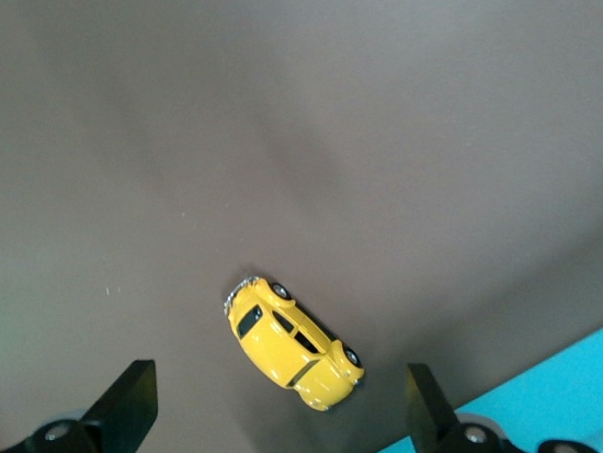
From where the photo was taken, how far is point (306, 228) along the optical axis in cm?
30.0

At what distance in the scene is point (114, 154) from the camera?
326 mm

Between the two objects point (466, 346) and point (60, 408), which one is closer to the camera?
point (466, 346)

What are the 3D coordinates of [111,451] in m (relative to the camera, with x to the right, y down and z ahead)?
(-0.053, 0.062, 0.119)

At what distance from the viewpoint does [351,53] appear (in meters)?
0.27

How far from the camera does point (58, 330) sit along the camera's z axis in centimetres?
36.8

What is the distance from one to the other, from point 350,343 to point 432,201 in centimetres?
11.8

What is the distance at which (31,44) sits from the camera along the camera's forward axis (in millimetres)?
327

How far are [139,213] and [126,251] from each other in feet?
0.11

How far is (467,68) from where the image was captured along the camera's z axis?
25.7 cm

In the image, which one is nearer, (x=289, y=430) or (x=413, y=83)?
(x=413, y=83)

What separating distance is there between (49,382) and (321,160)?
311 mm

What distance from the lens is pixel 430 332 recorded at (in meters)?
0.29

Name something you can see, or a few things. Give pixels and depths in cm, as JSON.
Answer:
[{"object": "yellow beetle car", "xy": [295, 341], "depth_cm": 28.1}]

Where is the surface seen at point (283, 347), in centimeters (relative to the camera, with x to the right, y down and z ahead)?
(-1.2, 8.0, 28.2)

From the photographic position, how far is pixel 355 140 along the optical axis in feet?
0.92

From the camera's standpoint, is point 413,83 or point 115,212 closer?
point 413,83

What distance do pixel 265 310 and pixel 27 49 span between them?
273mm
